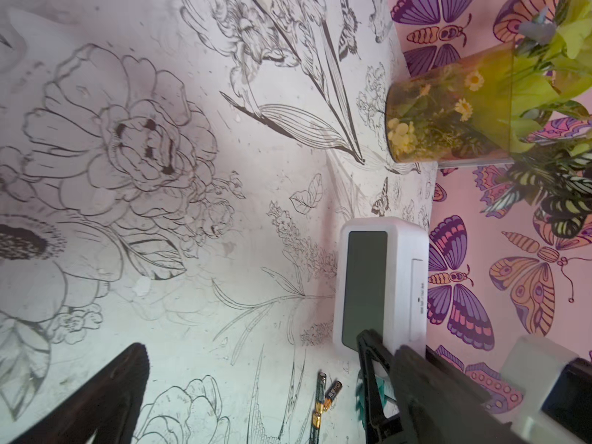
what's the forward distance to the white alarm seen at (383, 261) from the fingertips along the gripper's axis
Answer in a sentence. The along-axis distance from the fingertips to the white alarm works out to 12.5 cm.
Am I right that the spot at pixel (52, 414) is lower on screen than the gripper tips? Yes.
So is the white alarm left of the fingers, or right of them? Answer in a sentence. The lateral correction needed for the white alarm is to the right.
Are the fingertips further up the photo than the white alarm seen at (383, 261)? No.
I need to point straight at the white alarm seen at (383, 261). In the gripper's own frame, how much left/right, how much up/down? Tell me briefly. Move 10.3 cm to the right and 4.8 cm down.
